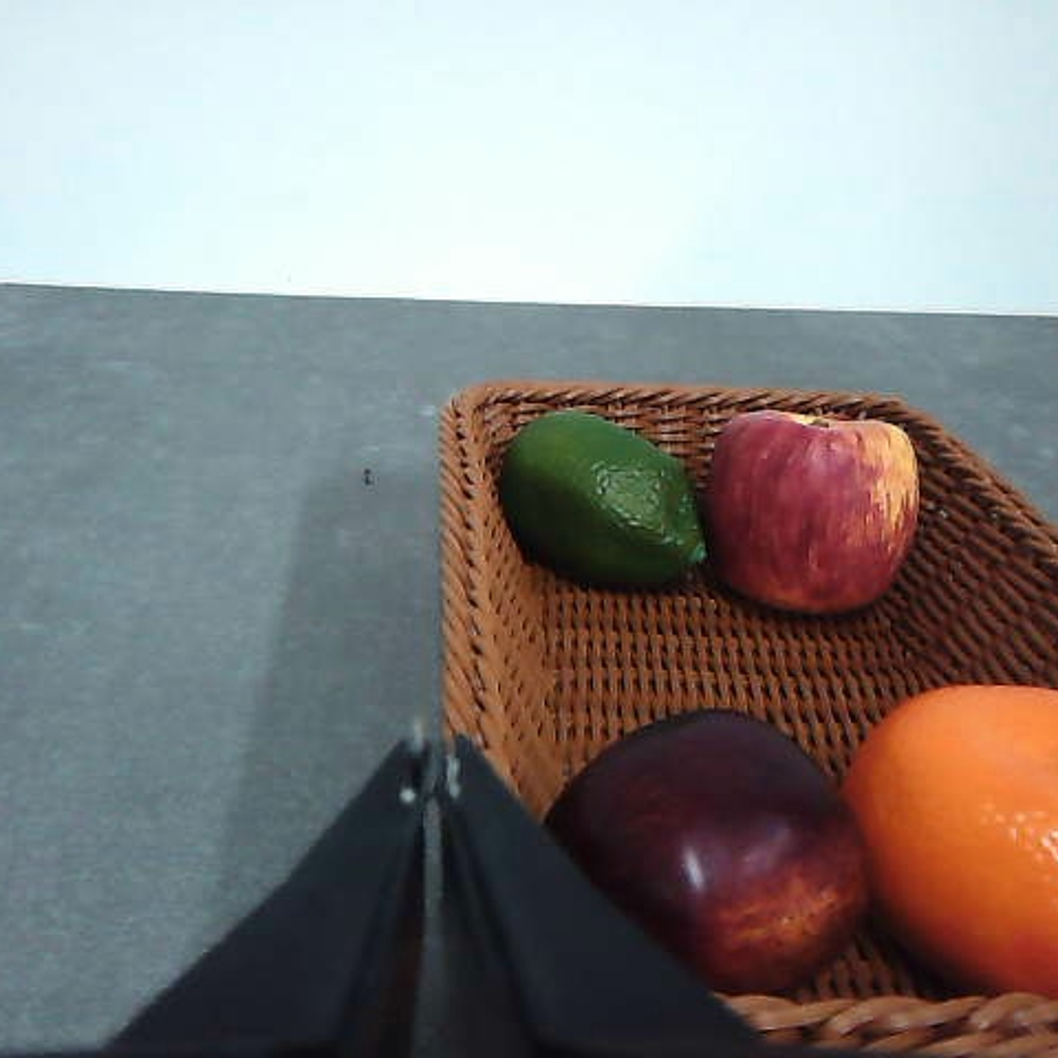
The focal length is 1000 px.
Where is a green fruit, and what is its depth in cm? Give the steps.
Location: (598, 497)
Opposite edges: (505, 453), (703, 559)
Size in the image = √((703 − 505)² + (559 − 453)²) = 225 px
Physical size ≈ 8.3 cm
Depth = focal length × physical size ÷ size in the image = 1000 × 8.3 ÷ 225 = 36.9 cm
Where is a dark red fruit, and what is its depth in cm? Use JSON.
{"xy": [710, 843], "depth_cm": 19.9}
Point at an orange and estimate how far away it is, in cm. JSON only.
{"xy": [986, 834], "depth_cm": 20.8}
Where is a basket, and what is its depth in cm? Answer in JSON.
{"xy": [635, 664], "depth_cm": 34.0}
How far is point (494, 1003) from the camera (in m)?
0.08
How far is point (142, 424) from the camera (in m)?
0.51
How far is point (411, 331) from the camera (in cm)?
65.7
